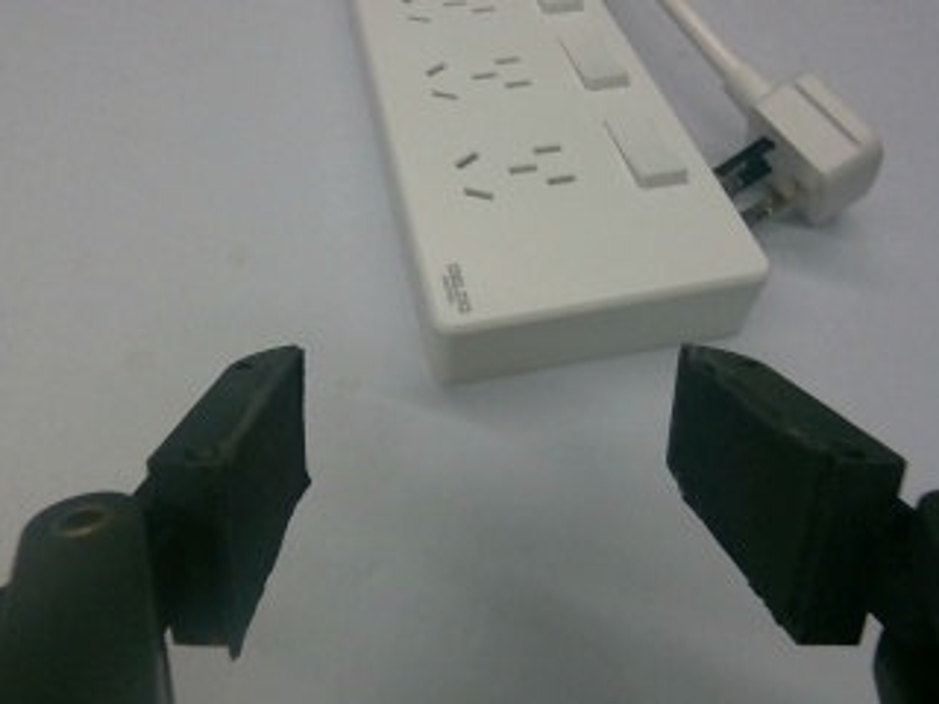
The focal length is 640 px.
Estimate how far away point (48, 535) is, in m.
0.062
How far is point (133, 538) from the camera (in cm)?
6.2
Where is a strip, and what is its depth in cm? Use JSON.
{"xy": [558, 189], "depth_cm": 17.1}
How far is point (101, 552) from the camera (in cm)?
6.0
